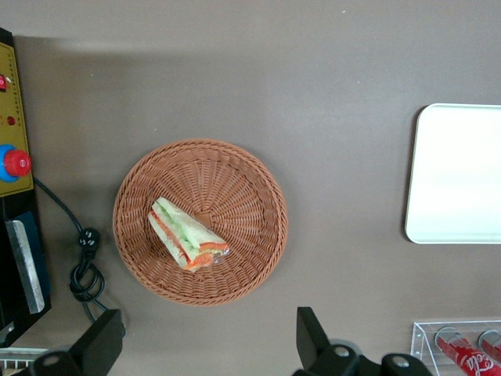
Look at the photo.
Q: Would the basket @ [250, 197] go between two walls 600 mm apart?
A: Yes.
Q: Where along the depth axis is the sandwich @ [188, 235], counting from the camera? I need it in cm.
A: Around 47.0 cm.
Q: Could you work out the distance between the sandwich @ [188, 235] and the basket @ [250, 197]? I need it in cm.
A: Around 14.1 cm.
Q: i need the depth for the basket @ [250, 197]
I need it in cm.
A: Around 55.5 cm.
